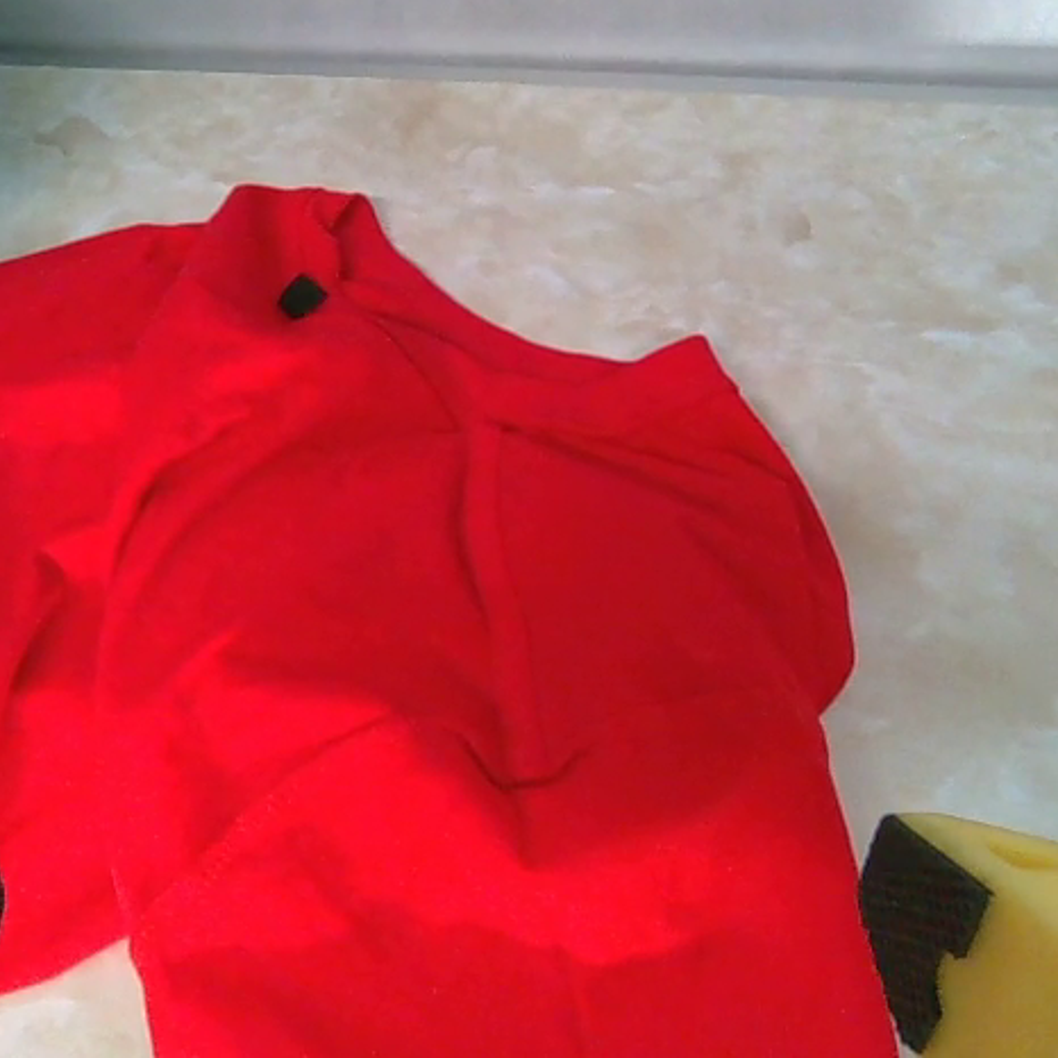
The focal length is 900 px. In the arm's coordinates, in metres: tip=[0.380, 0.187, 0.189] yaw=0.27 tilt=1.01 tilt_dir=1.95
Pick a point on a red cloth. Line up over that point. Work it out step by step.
Red cloth: pixel (373, 655)
Going straight down, the gripper lands at: (541, 982)
Error right in the image ≈ -0.042 m
Error up in the image ≈ 0.087 m
Image right, in the arm's axes = (cos(yaw), sin(yaw)) = (cos(0.27), sin(0.27)) = (0.964, 0.267)
Image up, in the arm's axes = (-sin(yaw), cos(yaw)) = (-0.267, 0.964)
Move = error right · image right + error up · image up = -0.042 · (0.964, 0.267) + 0.087 · (-0.267, 0.964) = (-0.064, 0.073) m
New position = tip + move = (0.380, 0.187) + (-0.064, 0.073) = (0.316, 0.260) m
Length of the move = √((-0.064)² + 0.073²) = 0.097 m
Lined up already (within 0.02 m)? 0.097 ≥ 0.02, so no
